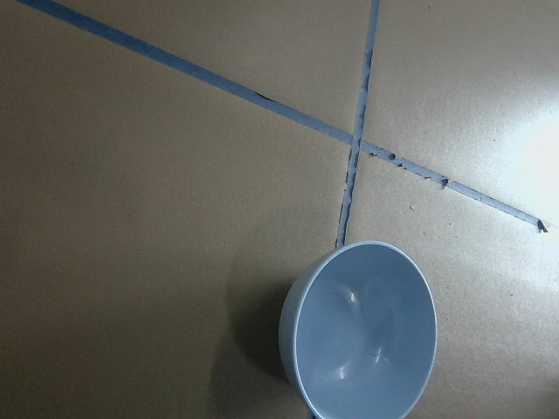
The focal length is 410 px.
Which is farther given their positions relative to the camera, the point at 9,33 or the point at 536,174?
the point at 536,174

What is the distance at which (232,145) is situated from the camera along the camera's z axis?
1.012 feet

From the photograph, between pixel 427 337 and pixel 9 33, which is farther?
pixel 427 337

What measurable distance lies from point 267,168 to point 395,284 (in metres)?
0.14

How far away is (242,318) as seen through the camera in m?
0.30

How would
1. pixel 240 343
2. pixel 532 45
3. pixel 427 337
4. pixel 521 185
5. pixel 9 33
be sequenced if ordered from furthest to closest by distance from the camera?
pixel 532 45 > pixel 521 185 > pixel 427 337 > pixel 240 343 > pixel 9 33

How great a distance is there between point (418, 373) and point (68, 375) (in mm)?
246

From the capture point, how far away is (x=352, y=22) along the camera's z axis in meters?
0.38

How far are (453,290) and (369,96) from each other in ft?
0.70

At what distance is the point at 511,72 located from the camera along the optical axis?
0.51 metres

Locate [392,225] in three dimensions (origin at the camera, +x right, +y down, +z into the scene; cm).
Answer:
(10.6, 1.3, 38.4)

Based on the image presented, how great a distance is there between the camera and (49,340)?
0.24 m

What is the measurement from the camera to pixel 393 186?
1.277 ft

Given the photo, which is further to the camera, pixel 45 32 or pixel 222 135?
pixel 222 135

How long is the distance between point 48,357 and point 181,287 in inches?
3.41

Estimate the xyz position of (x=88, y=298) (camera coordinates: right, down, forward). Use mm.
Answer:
(-118, 54, 251)

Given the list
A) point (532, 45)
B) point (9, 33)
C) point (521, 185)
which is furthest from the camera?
point (532, 45)

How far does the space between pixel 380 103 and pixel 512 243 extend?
0.795ft

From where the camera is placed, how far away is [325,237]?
344mm

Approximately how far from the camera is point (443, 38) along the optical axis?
44.8 centimetres

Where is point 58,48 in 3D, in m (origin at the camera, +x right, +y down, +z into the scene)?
(-0.139, -0.103, 0.255)

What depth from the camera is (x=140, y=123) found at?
276mm

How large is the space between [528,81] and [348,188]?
34.5 centimetres
